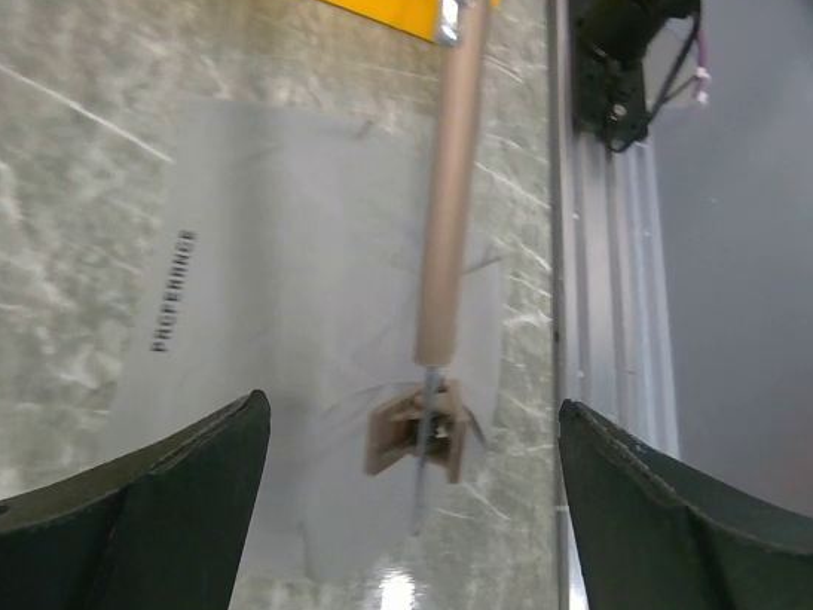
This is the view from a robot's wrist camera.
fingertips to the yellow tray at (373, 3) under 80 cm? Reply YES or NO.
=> YES
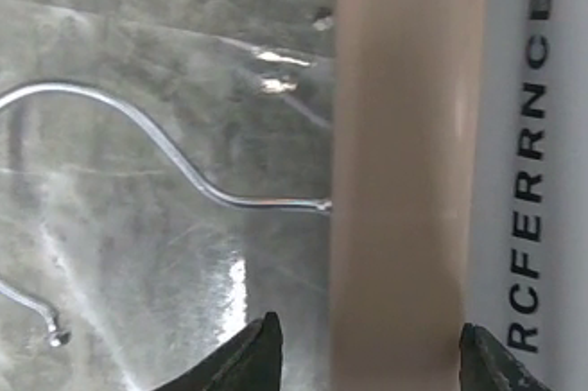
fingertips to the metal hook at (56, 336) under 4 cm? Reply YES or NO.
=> NO
